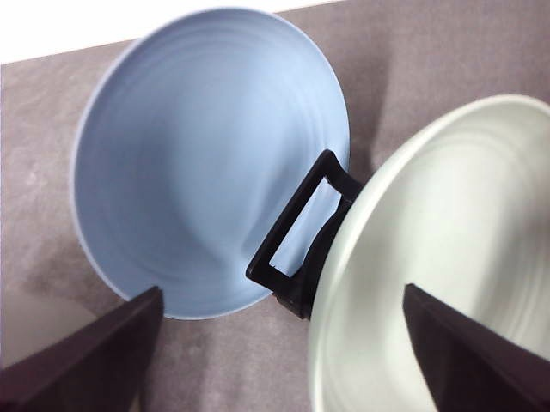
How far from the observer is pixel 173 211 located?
0.252 meters

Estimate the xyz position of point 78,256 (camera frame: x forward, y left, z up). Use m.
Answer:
(0.412, 0.215, -0.054)

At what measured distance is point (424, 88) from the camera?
1.139ft

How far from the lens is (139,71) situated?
203mm

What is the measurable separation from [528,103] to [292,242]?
7.16 inches

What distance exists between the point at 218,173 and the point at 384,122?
0.543 feet

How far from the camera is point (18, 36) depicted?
553 millimetres

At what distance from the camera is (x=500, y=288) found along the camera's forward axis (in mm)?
230

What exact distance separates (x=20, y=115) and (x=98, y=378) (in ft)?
1.910

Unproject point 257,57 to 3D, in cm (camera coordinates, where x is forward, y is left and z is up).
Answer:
(24.7, 1.6, 9.3)

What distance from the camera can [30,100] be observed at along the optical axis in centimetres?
54.7

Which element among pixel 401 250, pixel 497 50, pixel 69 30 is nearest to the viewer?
pixel 401 250

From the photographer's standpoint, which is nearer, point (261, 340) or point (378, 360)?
point (378, 360)

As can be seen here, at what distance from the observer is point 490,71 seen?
1.091 ft

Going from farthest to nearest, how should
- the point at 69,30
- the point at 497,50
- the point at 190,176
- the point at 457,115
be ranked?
the point at 69,30 > the point at 497,50 > the point at 190,176 > the point at 457,115

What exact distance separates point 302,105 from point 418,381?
0.619 feet

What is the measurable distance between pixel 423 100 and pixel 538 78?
0.089m

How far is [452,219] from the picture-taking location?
19.9 centimetres

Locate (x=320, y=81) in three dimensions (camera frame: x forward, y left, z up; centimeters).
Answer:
(27.1, -2.7, 8.6)

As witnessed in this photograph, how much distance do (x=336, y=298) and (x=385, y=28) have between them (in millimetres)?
333

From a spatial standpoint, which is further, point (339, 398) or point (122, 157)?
point (122, 157)

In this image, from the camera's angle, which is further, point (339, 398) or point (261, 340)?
point (261, 340)

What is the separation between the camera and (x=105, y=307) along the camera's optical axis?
377mm
